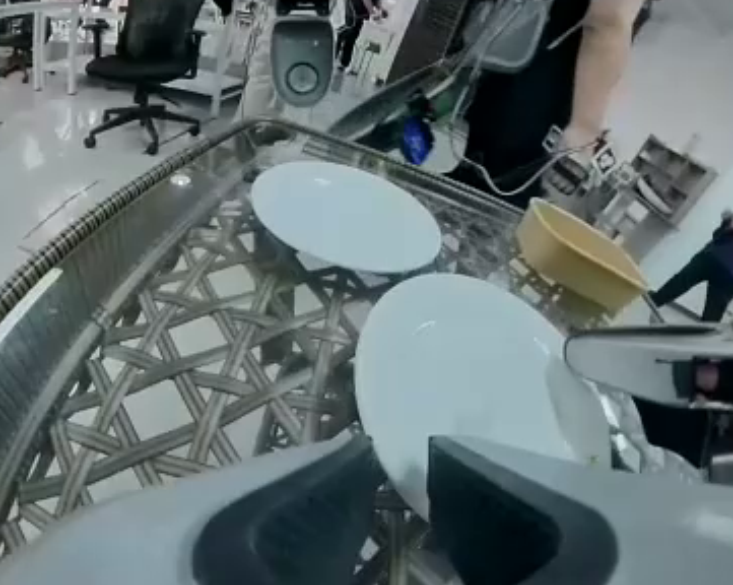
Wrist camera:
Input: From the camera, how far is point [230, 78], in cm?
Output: about 215.7 centimetres
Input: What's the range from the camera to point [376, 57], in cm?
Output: about 356.9 centimetres
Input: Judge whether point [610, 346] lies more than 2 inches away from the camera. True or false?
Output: true
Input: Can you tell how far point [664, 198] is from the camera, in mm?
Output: about 1909 millimetres
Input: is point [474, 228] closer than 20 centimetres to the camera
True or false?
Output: false
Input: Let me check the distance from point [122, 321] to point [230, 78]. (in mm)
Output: about 2875 millimetres
